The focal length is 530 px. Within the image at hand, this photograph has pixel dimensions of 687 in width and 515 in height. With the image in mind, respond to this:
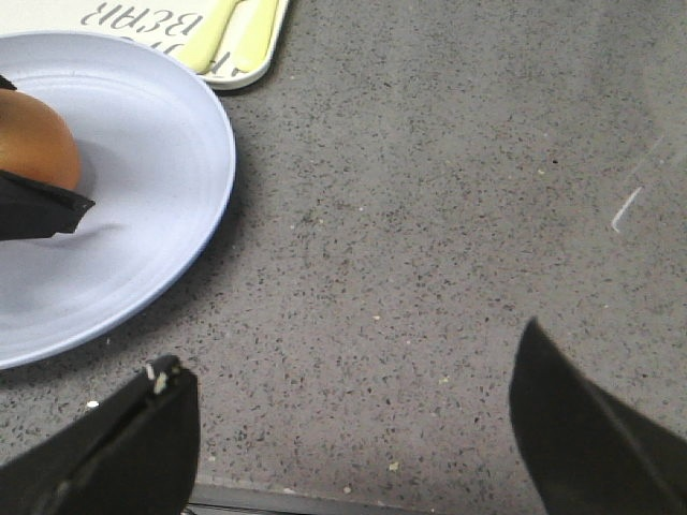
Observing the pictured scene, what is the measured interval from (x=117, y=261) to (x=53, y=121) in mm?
76

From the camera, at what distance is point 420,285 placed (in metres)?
0.287

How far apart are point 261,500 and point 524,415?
0.159 metres

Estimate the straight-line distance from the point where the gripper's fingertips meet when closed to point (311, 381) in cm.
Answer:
14.3

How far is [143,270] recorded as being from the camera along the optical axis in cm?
28.1

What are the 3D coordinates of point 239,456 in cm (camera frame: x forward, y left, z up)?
(23.4, 4.4, -9.3)

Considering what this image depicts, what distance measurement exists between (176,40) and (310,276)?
0.216 metres

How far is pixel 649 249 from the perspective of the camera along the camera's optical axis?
0.310 metres

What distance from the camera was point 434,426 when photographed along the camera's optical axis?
0.246 m

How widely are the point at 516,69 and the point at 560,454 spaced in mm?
357

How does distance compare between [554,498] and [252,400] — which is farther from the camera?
[252,400]

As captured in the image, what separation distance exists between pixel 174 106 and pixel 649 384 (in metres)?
0.306

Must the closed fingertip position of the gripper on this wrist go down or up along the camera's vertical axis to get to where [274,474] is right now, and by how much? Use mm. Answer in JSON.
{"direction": "down", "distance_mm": 68}

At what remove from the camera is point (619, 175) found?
0.341 meters

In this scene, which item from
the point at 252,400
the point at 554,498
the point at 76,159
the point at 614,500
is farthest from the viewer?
the point at 76,159

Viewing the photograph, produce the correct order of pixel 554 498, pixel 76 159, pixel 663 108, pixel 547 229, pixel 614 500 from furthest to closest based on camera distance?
pixel 663 108 > pixel 547 229 > pixel 76 159 > pixel 554 498 > pixel 614 500

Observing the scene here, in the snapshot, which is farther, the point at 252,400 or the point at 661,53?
the point at 661,53

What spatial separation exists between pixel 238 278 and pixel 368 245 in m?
0.075

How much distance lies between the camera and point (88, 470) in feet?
0.239

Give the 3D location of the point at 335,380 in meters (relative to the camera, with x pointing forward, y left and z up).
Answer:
(0.255, 0.002, -0.065)

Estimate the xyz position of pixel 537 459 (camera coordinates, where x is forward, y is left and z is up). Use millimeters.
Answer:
(102, -38, -41)

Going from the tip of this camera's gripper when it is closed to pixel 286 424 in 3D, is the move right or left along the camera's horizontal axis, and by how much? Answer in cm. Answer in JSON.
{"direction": "left", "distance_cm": 2.8}

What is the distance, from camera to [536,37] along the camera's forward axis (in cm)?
41.8

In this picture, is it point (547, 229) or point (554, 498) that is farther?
point (547, 229)

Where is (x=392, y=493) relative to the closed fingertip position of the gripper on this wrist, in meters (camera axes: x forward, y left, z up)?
(0.113, -0.020, -0.075)

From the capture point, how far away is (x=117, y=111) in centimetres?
33.6

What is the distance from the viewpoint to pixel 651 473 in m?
0.067
